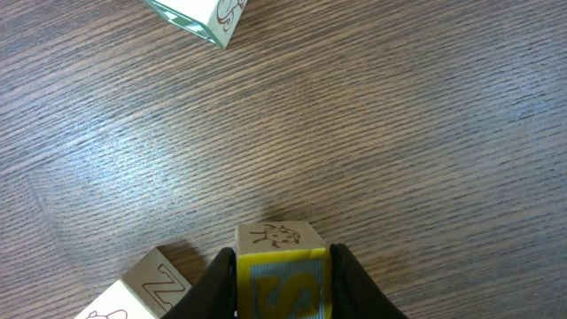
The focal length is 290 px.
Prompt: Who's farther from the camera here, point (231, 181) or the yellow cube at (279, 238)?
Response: point (231, 181)

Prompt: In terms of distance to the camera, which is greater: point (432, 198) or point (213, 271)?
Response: point (432, 198)

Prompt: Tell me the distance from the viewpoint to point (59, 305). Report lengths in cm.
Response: 14.0 centimetres

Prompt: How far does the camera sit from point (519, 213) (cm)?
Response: 12.8 centimetres

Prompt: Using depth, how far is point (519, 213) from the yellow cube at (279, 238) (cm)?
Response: 11.3 centimetres

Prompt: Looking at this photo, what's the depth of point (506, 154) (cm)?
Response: 12.6 centimetres

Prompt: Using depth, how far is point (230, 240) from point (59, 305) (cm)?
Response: 9.2 centimetres

